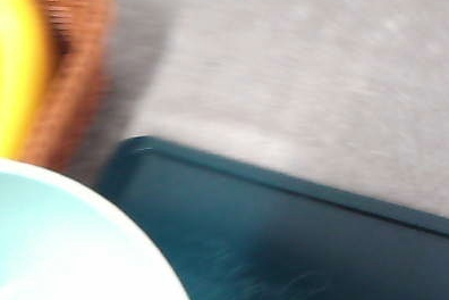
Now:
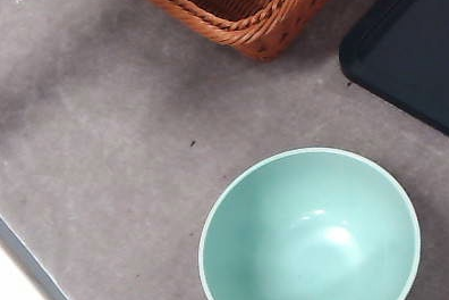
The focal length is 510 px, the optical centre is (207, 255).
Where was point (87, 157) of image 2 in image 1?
out of view
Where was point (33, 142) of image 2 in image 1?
out of view
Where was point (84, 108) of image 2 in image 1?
out of view
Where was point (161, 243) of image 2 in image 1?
out of view
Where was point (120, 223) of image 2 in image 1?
out of view
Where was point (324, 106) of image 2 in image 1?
out of view
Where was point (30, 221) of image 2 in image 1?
out of view
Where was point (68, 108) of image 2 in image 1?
out of view
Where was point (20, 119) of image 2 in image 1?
out of view
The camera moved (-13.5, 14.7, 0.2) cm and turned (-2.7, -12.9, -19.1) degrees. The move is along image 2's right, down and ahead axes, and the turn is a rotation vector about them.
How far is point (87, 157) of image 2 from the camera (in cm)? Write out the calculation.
Same point in image 1: out of view, so can't triangulate
Depth by eye ≈ 43.1 cm
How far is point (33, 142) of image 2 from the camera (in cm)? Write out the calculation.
Same point in image 1: out of view, so can't triangulate
Depth by eye ≈ 45.9 cm
